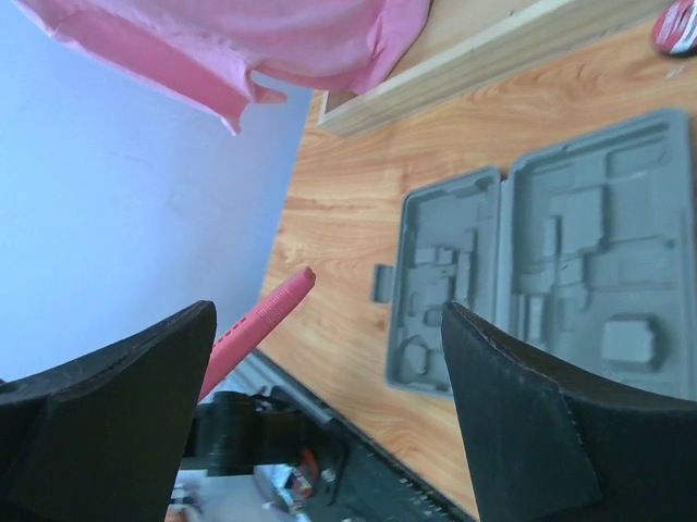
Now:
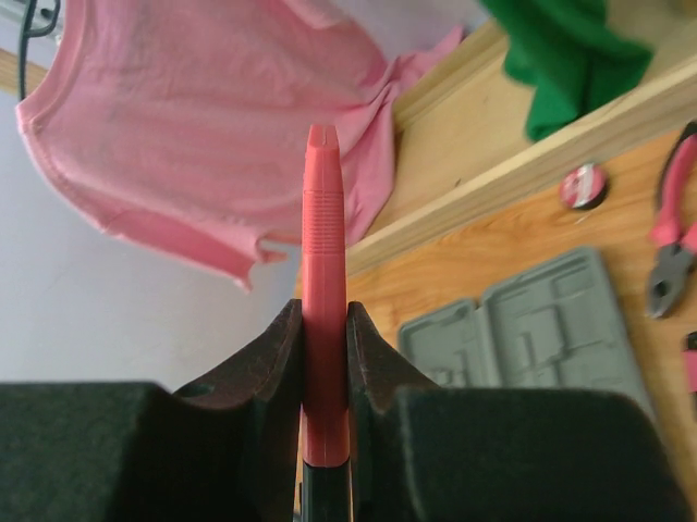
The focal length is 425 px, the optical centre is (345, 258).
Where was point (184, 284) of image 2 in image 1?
[176, 124]
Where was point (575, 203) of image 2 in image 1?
[674, 47]
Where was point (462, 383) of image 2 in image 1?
[467, 266]
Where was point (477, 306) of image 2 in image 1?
[503, 178]
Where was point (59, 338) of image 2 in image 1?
[38, 170]
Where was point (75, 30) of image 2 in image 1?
out of view
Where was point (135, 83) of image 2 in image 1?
out of view
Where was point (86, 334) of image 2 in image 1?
[68, 169]
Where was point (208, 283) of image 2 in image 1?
[204, 126]
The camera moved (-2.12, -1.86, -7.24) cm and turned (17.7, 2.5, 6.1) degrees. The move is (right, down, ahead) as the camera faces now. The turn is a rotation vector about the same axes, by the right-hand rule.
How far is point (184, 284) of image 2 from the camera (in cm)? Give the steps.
Same point in image 1: (176, 124)
Lens distortion: small
With the camera's turn undone = (176, 124) rotated by (-17.7, -2.5, -6.1) degrees = (155, 277)
Disparity in x = 155 - 184 = -29 px
Pixels from centre = 155 - 345 = -190 px
Depth = (focal length * move right - pixels from centre * move ahead) / disparity = (425 * (-2.12) - (-190) * (-7.24)) / (-29) = (-901 - 1375.6) / (-29) = -2276.6 / (-29) = 78.5 cm
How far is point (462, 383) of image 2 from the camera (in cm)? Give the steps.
Same point in image 1: (467, 266)
Lens distortion: small
With the camera's turn undone = (467, 266) rotated by (-17.7, -2.5, -6.1) degrees = (460, 388)
Disparity in y = 388 - 383 = 5 px, too small to triangulate
Depth ≈ 43.8 cm
